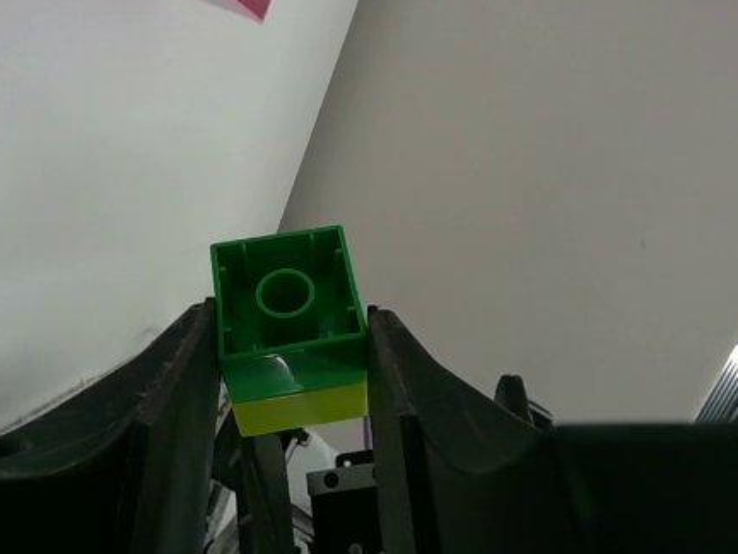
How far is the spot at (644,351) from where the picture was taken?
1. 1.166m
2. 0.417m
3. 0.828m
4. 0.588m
3

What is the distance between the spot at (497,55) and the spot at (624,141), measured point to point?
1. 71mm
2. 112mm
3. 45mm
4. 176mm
4

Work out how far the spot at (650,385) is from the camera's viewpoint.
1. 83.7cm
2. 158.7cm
1

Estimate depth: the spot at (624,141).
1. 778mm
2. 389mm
1

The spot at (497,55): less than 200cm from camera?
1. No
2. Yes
2

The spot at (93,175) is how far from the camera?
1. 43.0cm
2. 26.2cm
1

